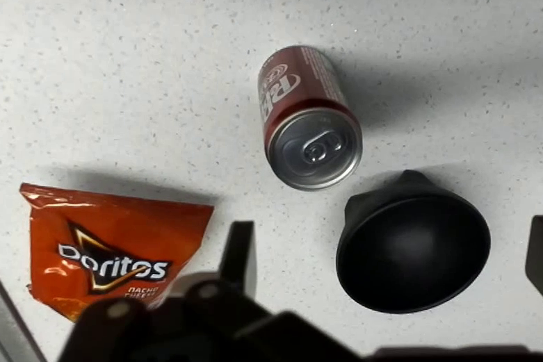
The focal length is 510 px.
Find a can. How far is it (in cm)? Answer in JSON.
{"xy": [311, 126], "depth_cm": 27.7}
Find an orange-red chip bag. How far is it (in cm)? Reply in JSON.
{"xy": [114, 243], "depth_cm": 37.4}
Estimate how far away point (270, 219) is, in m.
0.432
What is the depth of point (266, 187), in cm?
41.3
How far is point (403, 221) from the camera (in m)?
0.407
